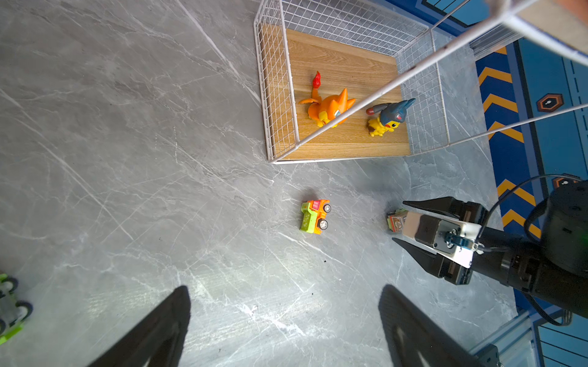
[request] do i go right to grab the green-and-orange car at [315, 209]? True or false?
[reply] True.
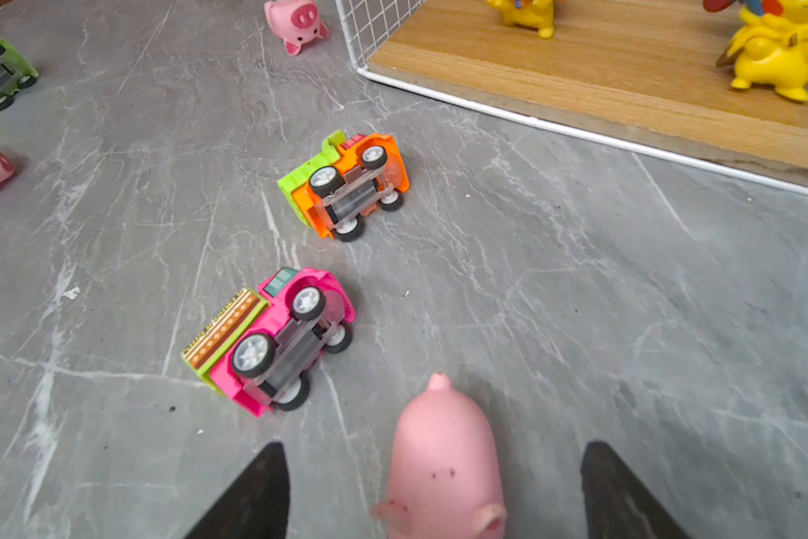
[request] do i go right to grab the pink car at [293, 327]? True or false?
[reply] False.
